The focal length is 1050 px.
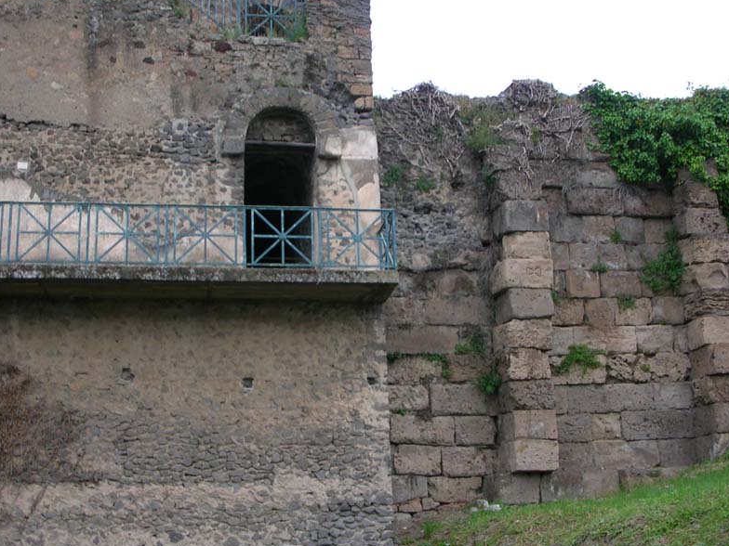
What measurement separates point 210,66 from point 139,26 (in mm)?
935

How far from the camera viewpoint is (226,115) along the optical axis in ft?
38.8

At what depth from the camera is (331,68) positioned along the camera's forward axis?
12235 millimetres

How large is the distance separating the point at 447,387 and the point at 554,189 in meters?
2.95

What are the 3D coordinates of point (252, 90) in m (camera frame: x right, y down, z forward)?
(-1.29, -2.10, 11.97)

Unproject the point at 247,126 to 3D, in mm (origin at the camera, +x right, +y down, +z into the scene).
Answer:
(-1328, -1667, 11860)

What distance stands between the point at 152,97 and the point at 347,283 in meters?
3.17

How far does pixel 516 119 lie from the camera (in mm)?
13663

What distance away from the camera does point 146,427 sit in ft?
35.6

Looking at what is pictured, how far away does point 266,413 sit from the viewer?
11.1 metres

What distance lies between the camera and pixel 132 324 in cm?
1111

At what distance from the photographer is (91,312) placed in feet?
36.3

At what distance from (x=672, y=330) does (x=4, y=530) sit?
8143mm

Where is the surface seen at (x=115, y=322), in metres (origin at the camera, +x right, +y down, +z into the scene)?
(-2.66, 0.53, 11.08)

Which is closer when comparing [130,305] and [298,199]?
[130,305]

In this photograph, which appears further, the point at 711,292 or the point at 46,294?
the point at 711,292

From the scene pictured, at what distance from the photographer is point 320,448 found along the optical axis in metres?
11.1

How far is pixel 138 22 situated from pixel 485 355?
18.5 ft

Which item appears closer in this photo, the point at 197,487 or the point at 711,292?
the point at 197,487

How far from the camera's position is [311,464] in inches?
436

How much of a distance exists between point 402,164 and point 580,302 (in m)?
2.80
